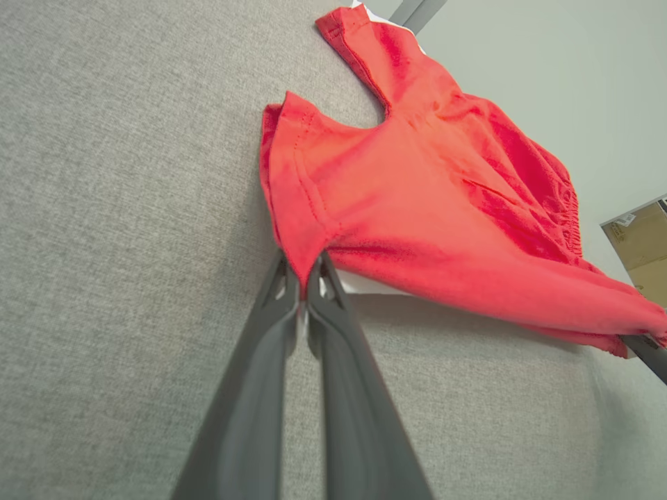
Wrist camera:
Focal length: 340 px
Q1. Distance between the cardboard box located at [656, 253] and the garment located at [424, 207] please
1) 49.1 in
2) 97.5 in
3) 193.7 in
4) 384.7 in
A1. 1

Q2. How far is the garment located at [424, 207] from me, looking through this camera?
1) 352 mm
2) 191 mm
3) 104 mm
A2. 2

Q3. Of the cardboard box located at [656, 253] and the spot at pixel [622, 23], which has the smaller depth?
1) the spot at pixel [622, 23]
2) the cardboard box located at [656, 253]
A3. 1

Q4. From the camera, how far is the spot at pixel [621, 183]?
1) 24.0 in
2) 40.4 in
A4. 2

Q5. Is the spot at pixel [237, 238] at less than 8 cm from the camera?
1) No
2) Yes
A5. 1

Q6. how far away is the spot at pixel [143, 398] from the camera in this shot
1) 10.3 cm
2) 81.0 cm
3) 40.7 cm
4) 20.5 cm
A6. 1

